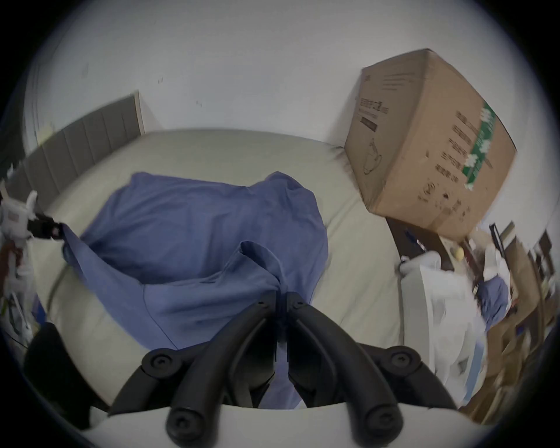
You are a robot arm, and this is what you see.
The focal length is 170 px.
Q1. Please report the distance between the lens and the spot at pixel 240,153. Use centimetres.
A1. Approx. 66.3 cm.

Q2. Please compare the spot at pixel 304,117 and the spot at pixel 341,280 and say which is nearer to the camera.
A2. The spot at pixel 341,280.

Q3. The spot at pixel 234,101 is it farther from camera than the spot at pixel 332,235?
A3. Yes.

